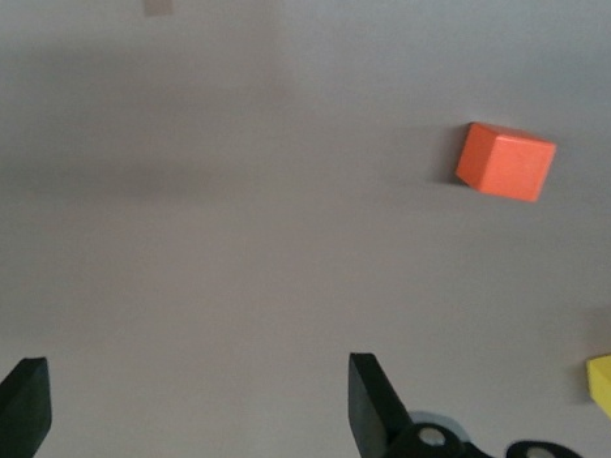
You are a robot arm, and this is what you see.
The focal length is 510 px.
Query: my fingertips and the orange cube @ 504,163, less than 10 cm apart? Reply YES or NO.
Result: NO
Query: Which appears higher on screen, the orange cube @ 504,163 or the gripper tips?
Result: the orange cube @ 504,163
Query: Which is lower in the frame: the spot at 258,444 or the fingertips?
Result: the spot at 258,444
